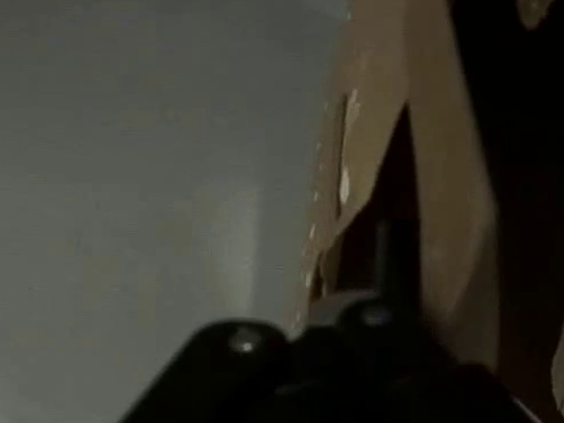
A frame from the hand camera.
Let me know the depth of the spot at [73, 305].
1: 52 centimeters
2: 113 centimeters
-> 1: 52 centimeters
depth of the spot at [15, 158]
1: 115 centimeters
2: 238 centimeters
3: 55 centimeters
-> 3: 55 centimeters
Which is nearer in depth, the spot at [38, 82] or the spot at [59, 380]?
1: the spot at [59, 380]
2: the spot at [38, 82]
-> 1: the spot at [59, 380]
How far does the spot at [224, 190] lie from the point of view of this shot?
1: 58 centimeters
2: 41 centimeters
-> 1: 58 centimeters
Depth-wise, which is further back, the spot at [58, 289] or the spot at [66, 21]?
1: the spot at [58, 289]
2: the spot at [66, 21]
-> 2: the spot at [66, 21]
